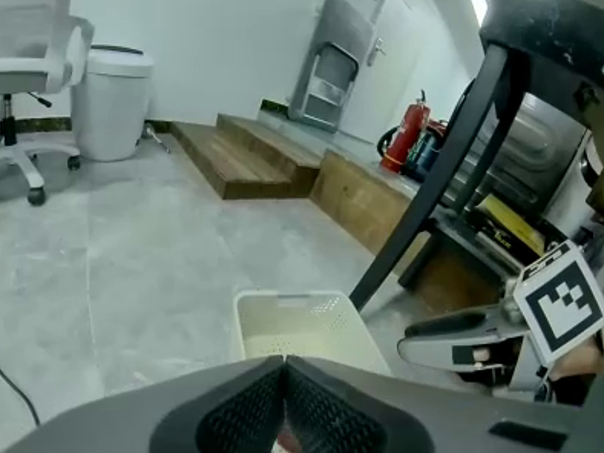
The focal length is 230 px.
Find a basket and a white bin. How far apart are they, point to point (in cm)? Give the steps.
Basket: at (275, 324), depth ≈ 49.0 cm
White bin: at (109, 103), depth ≈ 73.8 cm
Difference across the image ≈ 102.2 cm
Depth difference = 73.8 − 49.0 = 24.8 cm
Total distance = √(difference across the image² + depth difference²) = √(102.2² + 24.8²) = 105.2 cm
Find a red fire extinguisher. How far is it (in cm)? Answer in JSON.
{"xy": [419, 114], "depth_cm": 111.3}
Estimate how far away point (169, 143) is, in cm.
134.1
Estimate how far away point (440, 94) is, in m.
3.11
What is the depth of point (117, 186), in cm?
79.3
